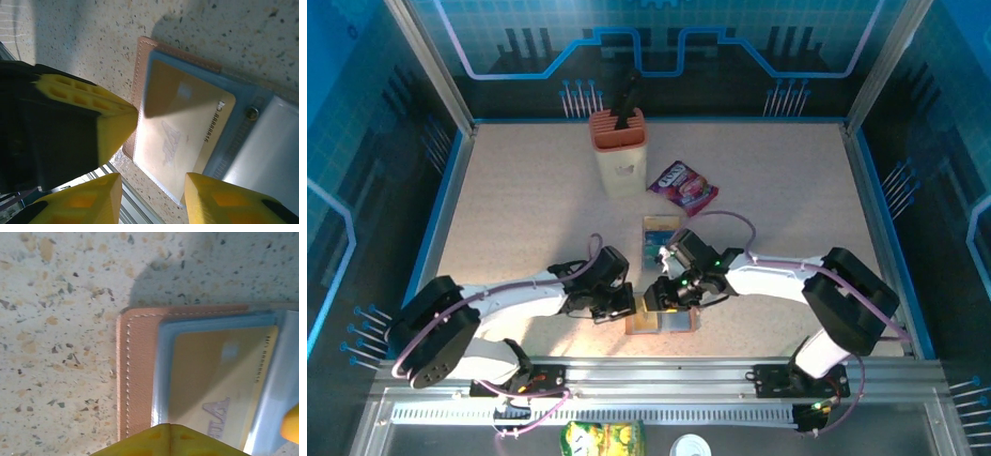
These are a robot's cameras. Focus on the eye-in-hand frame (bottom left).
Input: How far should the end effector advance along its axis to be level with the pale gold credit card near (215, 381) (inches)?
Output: 0.7 in
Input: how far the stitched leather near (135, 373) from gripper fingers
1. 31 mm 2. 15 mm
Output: 1. 31 mm
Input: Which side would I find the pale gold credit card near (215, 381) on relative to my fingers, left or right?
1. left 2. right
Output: 2. right
